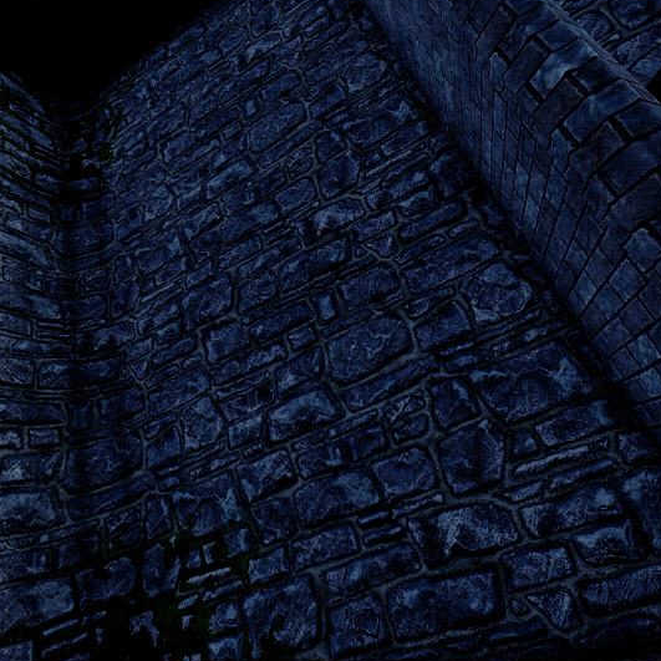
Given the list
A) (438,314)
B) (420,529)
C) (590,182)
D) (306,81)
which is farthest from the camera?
(306,81)

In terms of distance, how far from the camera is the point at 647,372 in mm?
2742

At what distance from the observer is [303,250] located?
188 inches

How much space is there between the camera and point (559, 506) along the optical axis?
10.8 feet

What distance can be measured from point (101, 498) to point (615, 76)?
592 centimetres

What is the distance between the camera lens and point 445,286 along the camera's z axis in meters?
4.06

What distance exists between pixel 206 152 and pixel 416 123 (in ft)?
10.3

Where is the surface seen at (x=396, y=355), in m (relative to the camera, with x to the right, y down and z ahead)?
(0.65, 0.24, 4.04)

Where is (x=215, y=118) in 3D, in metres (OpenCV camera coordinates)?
(-1.78, -3.28, 5.98)

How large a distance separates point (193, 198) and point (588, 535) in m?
5.83

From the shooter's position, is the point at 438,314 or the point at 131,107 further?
the point at 131,107

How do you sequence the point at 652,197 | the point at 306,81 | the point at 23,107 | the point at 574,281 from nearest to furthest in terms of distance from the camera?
1. the point at 652,197
2. the point at 574,281
3. the point at 306,81
4. the point at 23,107

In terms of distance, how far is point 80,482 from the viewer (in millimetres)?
4655

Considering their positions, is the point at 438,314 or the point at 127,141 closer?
the point at 438,314

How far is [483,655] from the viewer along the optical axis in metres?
3.20

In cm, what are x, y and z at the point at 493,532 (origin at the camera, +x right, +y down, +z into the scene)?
(132, 164, 339)

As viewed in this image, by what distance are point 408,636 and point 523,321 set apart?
9.34ft

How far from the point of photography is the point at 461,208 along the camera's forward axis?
423 centimetres

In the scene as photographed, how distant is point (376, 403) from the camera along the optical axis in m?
3.98

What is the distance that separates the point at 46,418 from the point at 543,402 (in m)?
5.42

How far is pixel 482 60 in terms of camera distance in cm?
279

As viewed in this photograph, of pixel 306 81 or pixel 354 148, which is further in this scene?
pixel 306 81

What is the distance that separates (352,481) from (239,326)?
2.19 metres
